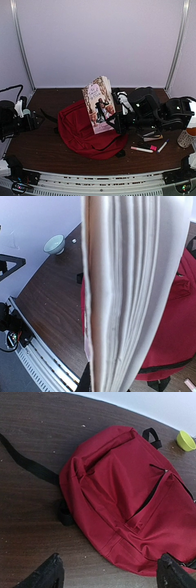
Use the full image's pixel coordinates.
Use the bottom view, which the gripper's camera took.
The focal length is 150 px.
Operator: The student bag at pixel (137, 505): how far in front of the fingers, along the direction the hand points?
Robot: Approx. 8.2 in.
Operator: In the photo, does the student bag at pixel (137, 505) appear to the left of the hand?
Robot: No
